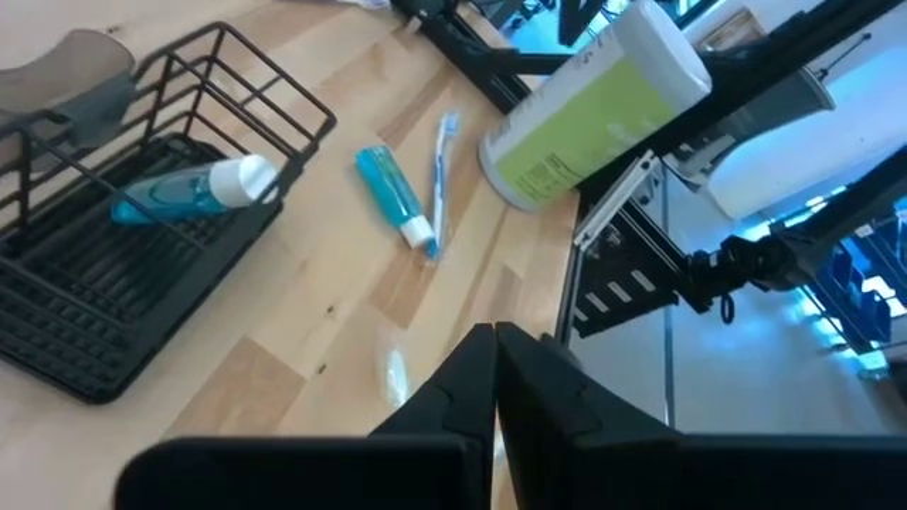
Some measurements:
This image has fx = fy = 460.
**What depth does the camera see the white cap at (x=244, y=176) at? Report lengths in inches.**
8.1in

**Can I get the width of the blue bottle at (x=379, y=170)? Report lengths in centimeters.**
2.9cm

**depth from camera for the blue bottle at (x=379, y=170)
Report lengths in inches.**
14.8in

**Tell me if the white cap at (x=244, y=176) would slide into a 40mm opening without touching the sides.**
yep

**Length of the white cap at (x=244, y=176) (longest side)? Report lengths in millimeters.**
29mm

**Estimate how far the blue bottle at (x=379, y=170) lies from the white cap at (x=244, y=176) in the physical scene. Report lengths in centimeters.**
17.7cm

